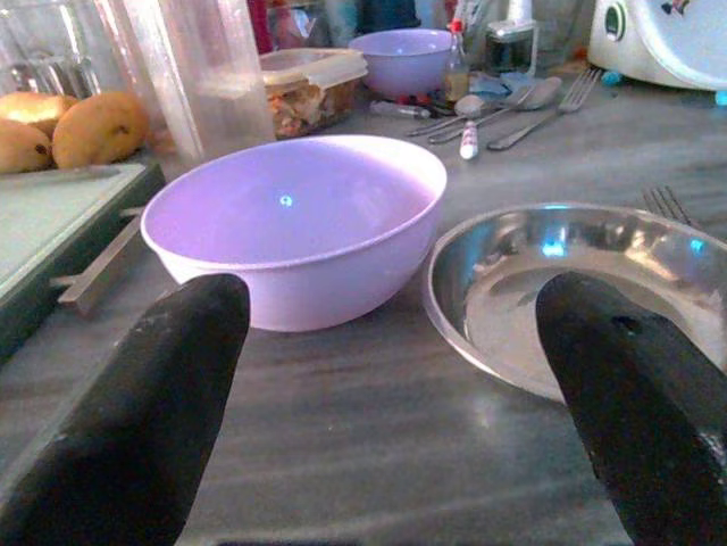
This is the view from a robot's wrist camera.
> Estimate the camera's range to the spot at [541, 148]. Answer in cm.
Looks like 39.1 centimetres.
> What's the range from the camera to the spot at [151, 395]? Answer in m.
Somewhere near 0.061 metres.
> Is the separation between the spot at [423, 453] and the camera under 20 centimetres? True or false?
true
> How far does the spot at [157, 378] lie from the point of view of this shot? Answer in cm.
Depth: 6.3 centimetres.
